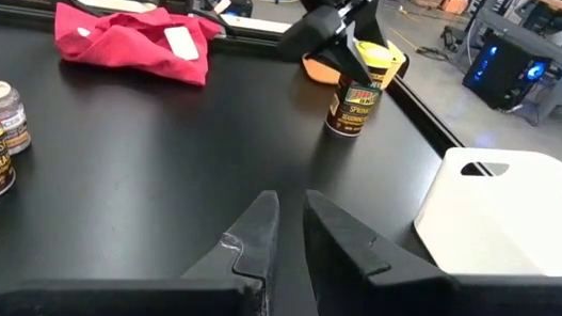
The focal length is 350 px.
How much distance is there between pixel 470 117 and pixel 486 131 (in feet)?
0.573

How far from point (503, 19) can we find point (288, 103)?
353.1cm

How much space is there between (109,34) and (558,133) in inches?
136.12

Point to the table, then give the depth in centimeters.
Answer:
(324, 171), 38.3 centimeters

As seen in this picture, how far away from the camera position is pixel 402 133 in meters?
0.492

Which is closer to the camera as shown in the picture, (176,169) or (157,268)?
(157,268)

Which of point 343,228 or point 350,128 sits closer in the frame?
point 343,228

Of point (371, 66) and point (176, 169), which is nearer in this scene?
point (176, 169)

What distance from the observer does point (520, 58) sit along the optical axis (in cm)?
278.7

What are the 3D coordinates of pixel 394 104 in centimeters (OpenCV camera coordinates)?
(18.0, -8.7, 56.3)

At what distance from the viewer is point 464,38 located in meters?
3.645

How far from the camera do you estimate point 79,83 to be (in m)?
0.402

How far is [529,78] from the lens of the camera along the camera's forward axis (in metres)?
2.826

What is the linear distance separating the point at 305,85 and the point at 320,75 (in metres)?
0.029

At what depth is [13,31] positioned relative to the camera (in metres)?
0.464

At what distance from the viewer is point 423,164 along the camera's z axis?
0.442 m

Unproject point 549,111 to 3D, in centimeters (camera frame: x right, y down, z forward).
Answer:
(234.4, -40.7, 311.8)

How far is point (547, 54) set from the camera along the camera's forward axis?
2770 millimetres
